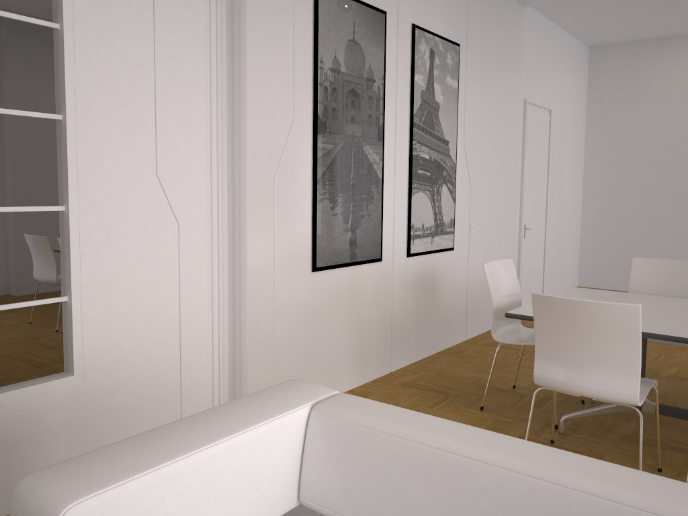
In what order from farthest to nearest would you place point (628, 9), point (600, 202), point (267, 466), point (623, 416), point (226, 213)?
point (600, 202) > point (628, 9) > point (623, 416) > point (226, 213) > point (267, 466)

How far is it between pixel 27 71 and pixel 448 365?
141 inches

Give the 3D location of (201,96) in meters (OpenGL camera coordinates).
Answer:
(-0.76, 0.80, -3.20)

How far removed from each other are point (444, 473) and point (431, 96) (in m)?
3.92

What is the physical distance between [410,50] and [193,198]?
2227 mm

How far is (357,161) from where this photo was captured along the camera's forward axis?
4.05 meters

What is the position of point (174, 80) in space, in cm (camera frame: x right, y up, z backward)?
(-87, 84, -306)

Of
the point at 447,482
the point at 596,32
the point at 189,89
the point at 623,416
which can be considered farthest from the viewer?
the point at 596,32

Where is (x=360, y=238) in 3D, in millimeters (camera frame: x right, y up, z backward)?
(114, 46, -4135)

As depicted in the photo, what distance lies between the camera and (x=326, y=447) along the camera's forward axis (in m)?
1.46

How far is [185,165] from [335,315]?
145 cm

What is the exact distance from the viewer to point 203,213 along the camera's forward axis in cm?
326

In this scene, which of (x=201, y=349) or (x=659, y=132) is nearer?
(x=201, y=349)

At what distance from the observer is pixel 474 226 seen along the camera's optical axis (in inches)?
220

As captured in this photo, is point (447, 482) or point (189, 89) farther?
point (189, 89)

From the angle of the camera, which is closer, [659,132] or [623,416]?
[623,416]

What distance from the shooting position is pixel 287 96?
3.49 m

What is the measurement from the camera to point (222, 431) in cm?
134

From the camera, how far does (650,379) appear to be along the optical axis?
9.68 feet

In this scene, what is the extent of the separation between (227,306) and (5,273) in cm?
122

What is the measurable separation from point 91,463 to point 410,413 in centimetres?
72

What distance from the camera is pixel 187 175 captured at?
316cm

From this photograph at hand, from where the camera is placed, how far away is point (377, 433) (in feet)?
4.54
